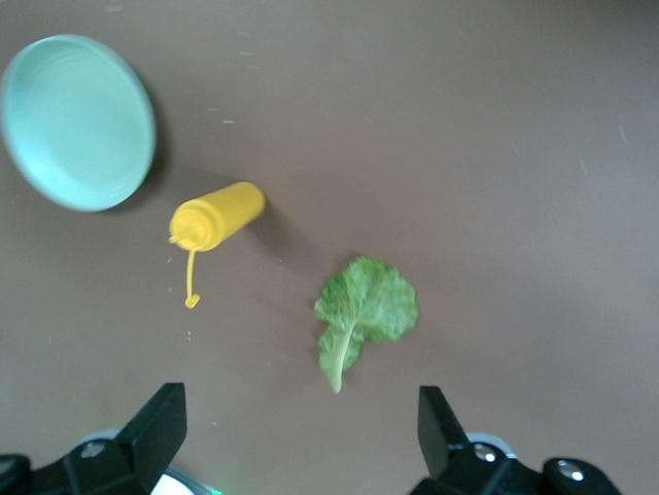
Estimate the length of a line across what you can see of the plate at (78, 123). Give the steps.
True span ≈ 20.4 cm
Edge pixels: (77, 35), (77, 209)
Apparent span = 209 - 35 = 174 px
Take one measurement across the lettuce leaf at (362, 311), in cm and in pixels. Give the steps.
True span ≈ 13.9 cm
Edge pixels: (320, 347), (402, 277)
Apparent span = √((402 - 320)² + (347 - 277)²) = 108 px
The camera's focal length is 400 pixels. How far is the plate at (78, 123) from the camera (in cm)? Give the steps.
Depth = focal length × true span / apparent span = 400 × 20.4 / 174 = 46.9 cm
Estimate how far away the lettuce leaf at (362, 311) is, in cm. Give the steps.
Depth = focal length × true span / apparent span = 400 × 13.9 / 108 = 51.5 cm
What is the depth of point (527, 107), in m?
0.411
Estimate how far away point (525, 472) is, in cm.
10.4
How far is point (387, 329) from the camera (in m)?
0.485
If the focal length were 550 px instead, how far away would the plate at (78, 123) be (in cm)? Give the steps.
Depth = focal length × true span / apparent span = 550 × 20.4 / 174 = 64.5 cm
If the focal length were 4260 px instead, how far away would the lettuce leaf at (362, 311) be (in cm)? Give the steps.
Depth = focal length × true span / apparent span = 4260 × 13.9 / 108 = 548.3 cm
